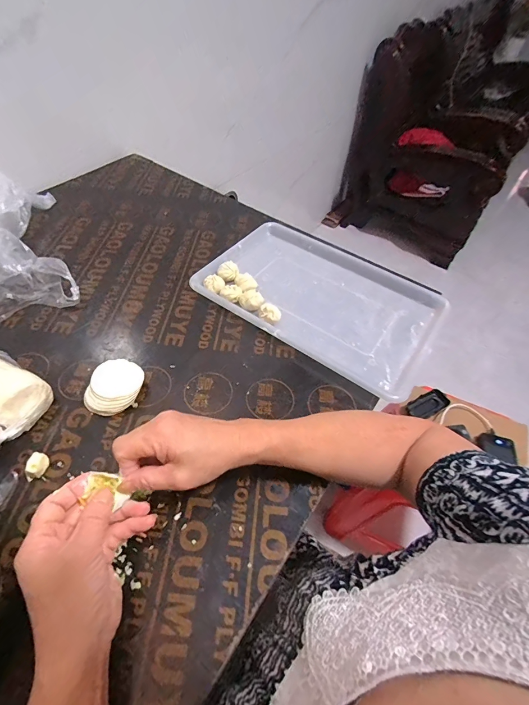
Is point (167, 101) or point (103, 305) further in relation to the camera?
point (167, 101)

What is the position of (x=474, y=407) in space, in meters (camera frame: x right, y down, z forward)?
(0.502, 0.132, 0.797)

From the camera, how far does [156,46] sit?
4.955 ft

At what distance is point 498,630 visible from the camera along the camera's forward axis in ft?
0.589

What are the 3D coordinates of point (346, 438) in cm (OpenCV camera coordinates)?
(8.4, 8.8, 34.2)

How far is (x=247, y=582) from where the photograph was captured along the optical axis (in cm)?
31.8

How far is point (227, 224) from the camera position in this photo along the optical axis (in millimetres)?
665

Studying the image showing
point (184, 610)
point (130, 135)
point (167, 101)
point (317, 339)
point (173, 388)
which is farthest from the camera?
point (130, 135)

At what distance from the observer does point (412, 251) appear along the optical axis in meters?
1.774

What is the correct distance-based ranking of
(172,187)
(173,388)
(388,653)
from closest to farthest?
1. (388,653)
2. (173,388)
3. (172,187)

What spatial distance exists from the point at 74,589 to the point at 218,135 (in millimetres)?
2026

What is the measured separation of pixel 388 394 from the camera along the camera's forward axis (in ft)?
1.423

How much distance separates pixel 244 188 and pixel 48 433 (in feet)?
6.383

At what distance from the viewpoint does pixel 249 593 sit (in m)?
0.313

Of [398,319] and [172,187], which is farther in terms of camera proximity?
[172,187]

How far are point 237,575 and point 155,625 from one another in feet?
0.260

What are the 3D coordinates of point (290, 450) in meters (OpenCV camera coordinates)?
(0.026, 0.098, 0.334)

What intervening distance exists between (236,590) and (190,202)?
0.678 meters

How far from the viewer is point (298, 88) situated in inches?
55.27

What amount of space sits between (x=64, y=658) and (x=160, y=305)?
0.414 m

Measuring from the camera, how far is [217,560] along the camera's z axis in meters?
0.326

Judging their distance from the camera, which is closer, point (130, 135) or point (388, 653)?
point (388, 653)
